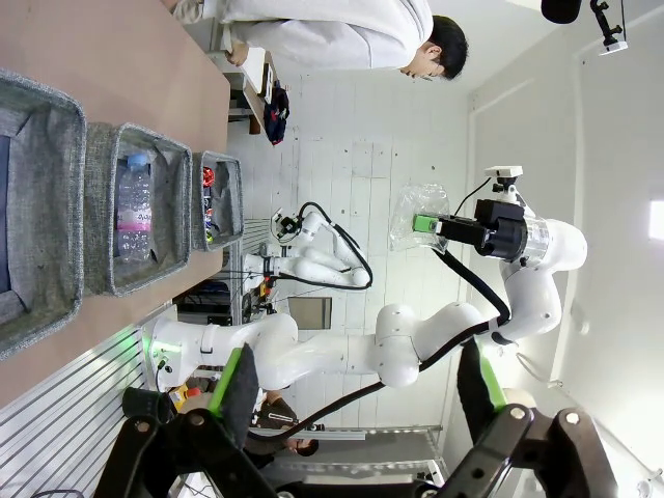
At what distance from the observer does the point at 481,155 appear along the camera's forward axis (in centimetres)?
328.4

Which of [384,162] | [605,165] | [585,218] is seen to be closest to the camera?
[605,165]

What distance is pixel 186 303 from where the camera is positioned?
7.800ft

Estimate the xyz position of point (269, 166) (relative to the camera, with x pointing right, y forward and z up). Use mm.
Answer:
(-658, 3656, 890)

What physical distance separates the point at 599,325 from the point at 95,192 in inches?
87.26

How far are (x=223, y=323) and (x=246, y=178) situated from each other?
1.967 meters

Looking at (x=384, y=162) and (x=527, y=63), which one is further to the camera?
(x=384, y=162)

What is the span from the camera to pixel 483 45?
2.363 metres

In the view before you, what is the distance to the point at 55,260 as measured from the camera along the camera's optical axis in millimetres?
325

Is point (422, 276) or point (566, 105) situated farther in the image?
point (422, 276)

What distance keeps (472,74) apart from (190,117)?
116.87 inches

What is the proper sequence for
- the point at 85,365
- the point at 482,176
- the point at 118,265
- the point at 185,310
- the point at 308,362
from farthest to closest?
the point at 482,176 > the point at 185,310 > the point at 308,362 > the point at 85,365 > the point at 118,265

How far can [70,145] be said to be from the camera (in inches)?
11.89

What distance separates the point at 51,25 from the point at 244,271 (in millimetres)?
1777

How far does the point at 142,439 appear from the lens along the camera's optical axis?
0.088m

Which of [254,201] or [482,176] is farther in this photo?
[254,201]

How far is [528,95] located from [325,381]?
3297 mm

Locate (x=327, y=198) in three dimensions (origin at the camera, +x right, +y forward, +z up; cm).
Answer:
(-7.6, 367.6, 56.0)

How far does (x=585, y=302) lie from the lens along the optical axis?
1830 millimetres

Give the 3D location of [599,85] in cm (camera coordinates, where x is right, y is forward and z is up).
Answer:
(149.4, 159.7, 96.2)

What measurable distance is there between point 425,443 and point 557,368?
227.1cm

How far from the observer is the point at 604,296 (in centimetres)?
166.7

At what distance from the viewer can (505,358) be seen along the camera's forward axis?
8.728 feet
